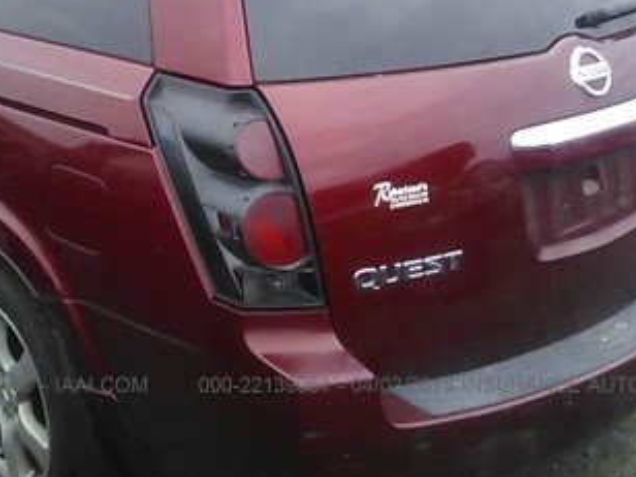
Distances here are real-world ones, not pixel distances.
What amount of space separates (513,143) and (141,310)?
84cm

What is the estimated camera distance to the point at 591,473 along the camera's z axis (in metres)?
3.16

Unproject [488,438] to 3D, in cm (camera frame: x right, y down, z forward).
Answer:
(34, 41, 229)

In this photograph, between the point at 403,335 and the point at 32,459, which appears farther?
the point at 32,459

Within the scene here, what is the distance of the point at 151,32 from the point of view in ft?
7.24

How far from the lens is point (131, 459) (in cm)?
248

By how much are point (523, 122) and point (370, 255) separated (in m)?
0.45

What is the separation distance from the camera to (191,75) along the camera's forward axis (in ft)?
6.97

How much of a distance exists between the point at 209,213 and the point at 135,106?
0.96 ft

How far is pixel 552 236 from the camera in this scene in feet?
7.73

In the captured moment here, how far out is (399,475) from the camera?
2209 millimetres

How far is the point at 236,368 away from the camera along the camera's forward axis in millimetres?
2099

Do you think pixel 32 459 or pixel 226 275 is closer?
pixel 226 275

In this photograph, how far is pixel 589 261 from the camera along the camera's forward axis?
2442 mm

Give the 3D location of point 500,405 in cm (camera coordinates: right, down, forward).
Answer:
(37, 34, 229)

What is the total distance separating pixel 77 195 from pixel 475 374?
927 millimetres

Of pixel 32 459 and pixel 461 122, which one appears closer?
pixel 461 122

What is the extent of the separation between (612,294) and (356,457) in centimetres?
79

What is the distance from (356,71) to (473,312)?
557 millimetres

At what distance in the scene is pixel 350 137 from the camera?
208 cm

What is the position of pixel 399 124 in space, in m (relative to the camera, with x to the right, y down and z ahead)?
(0.16, -0.23, 2.12)
